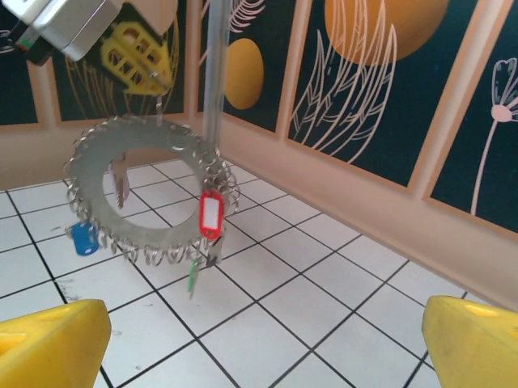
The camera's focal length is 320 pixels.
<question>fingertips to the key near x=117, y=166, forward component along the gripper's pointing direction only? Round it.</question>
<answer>20 cm</answer>
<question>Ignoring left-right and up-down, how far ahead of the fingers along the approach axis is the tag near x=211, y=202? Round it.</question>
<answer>18 cm</answer>
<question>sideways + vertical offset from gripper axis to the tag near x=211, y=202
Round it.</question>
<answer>4 cm to the left / 6 cm down</answer>
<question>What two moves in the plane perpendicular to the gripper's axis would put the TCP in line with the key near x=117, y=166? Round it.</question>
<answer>13 cm to the left / 3 cm down</answer>
